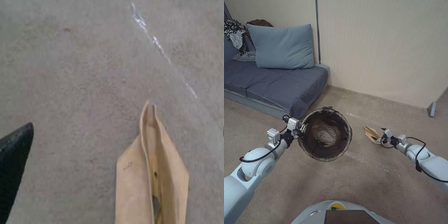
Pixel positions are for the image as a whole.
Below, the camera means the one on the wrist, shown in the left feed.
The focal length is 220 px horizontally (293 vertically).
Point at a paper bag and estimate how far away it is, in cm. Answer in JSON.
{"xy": [151, 202], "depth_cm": 25.2}
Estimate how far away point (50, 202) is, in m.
0.258
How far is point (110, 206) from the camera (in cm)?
27.0
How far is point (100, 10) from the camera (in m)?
0.440
